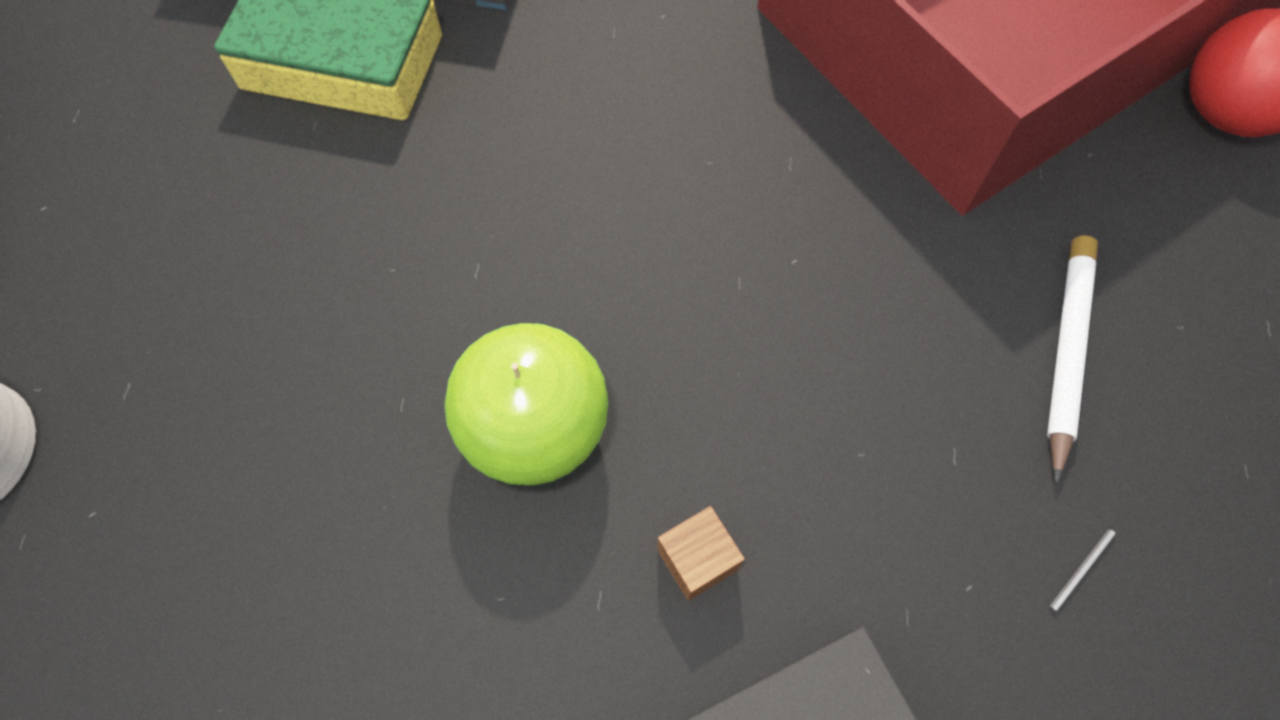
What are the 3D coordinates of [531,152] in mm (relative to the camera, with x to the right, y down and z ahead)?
(-58, -112, 484)

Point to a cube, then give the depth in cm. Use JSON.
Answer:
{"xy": [699, 553], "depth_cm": 37.2}

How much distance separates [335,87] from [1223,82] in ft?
1.499

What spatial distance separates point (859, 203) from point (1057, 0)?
0.187 m

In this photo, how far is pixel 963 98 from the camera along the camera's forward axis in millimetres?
419

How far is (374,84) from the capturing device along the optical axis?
0.468m

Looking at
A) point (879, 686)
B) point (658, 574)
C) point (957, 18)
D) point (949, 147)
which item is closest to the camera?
point (879, 686)

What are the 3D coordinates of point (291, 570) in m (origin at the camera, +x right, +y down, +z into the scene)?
(-0.153, 0.093, 0.396)

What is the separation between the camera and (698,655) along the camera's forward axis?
15.01 inches

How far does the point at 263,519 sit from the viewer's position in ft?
1.329

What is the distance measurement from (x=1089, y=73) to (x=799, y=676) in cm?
29.4

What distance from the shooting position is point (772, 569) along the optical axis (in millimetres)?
395

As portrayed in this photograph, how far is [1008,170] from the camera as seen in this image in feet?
1.479

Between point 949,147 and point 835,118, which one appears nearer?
point 949,147

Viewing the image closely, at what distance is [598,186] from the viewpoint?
0.476 metres

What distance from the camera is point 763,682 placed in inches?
14.04

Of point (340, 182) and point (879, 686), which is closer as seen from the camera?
point (879, 686)
